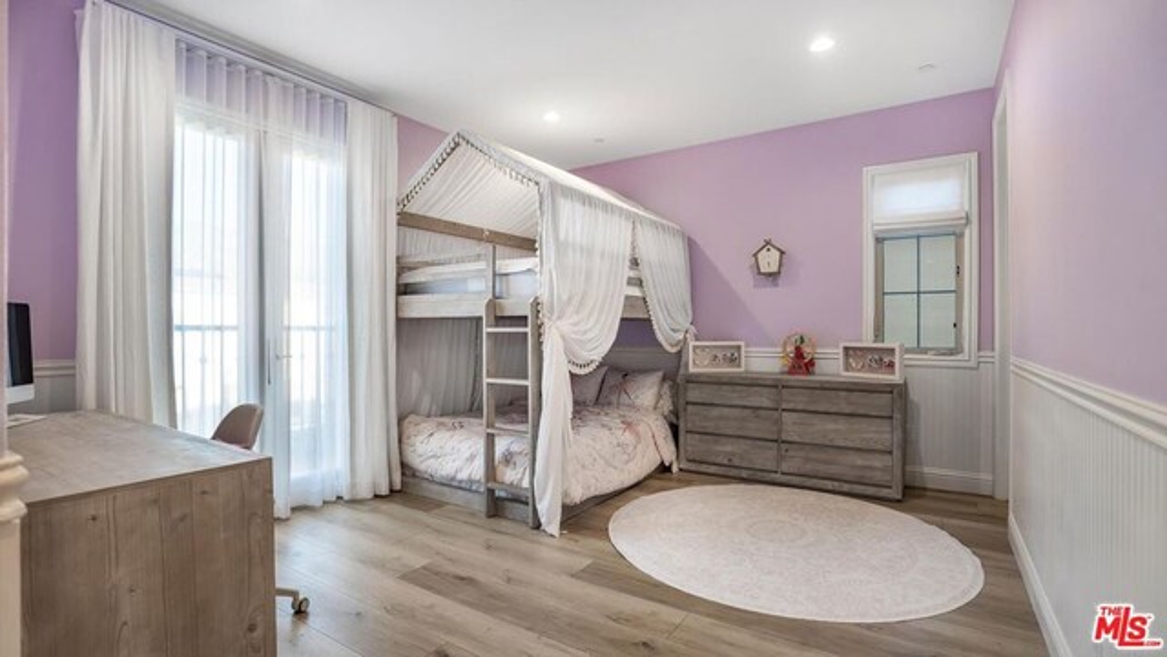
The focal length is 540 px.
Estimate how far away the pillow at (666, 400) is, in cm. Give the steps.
Edges: (665, 379), (668, 421)
Real size ~ 35.2 cm
Size in pixels = sqrt((668 - 665)**2 + (421 - 379)**2) = 42 px
Depth = focal length * real size / size in pixels = 540 * 35.2 / 42 = 452.6 cm
